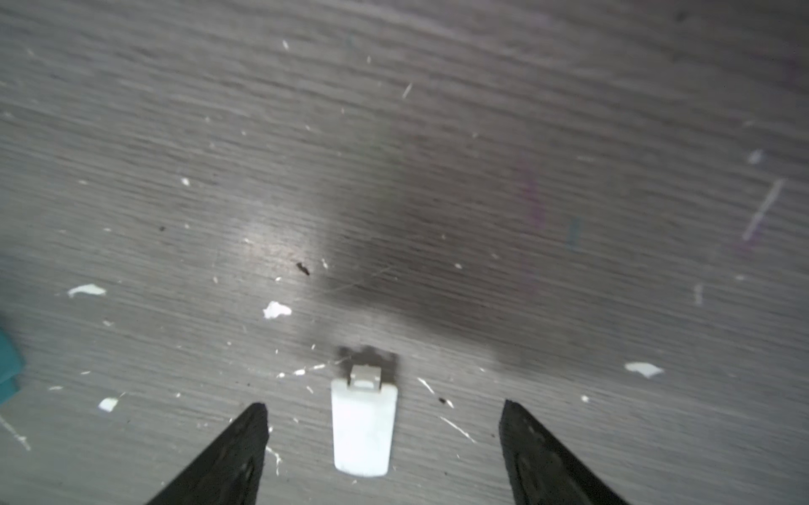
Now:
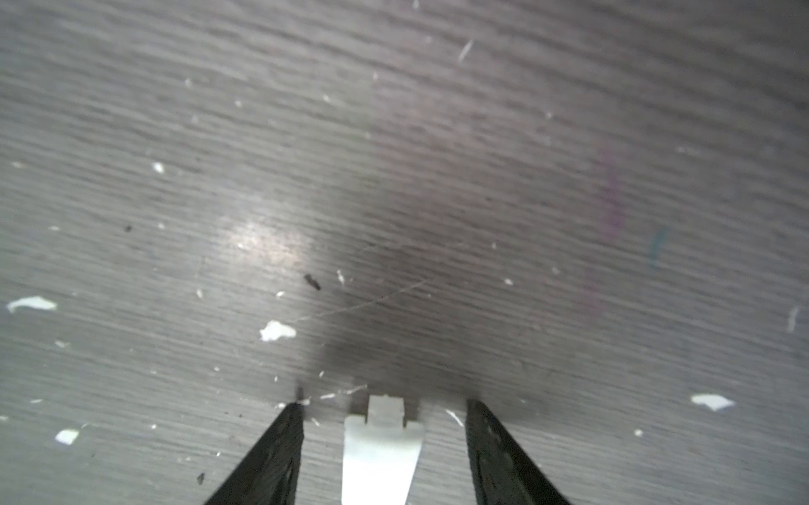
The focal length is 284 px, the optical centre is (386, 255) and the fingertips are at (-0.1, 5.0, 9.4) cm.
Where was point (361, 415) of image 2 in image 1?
[344, 381]
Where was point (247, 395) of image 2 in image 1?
[254, 366]
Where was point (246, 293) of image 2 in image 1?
[251, 279]
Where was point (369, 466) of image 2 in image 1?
[354, 430]
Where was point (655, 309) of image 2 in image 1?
[581, 287]
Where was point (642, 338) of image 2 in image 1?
[574, 312]
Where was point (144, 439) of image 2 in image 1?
[170, 406]
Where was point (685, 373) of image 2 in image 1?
[616, 343]
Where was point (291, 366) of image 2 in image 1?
[289, 340]
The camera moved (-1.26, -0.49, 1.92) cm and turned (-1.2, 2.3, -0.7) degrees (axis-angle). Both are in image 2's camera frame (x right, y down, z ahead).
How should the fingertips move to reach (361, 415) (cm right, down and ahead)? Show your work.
Match in image 1: (344, 381)
Lens distortion: small
With the camera's turn undone = (344, 381) rotated by (1.2, -2.3, 0.7) degrees = (331, 374)
Parallax in y = 374 - 415 = -41 px
Pixels from centre = 374 - 255 = 119 px
Depth = (focal length × move down - pixels from centre × move ahead) / parallax = (284 × (-0.49) - 119 × 1.92) / (-41) = (-139.16 - 228.48) / (-41) = -367.64 / (-41) = 9.0 cm
Right of the camera ≈ -0.8 cm
Down from the camera ≈ 4.7 cm
Offset = (right, down, depth) - fingertips = (-0.8, 4.7, 9.0) - (-0.1, 5.0, 9.4) = (-0.7, -0.3, -0.4) cm
Would closing now pinch that exact spot? yes
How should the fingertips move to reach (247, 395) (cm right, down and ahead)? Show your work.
Match in image 1: (254, 366)
Lens distortion: small
With the camera's turn undone = (254, 366) rotated by (1.2, -2.3, 0.7) degrees = (240, 360)
Parallax in y = 360 - 395 = -35 px
Pixels from centre = 360 - 255 = 105 px
Depth = (focal length × move down - pixels from centre × move ahead) / parallax = (284 × (-0.49) - 105 × 1.92) / (-35) = (-139.16 - 201.6) / (-35) = -340.76 / (-35) = 9.7 cm
Right of the camera ≈ -4.7 cm
Down from the camera ≈ 4.5 cm
Offset = (right, down, depth) - fingertips = (-4.7, 4.5, 9.7) - (-0.1, 5.0, 9.4) = (-4.6, -0.5, 0.3) cm
Would closing now pinch that exact spot? maybe
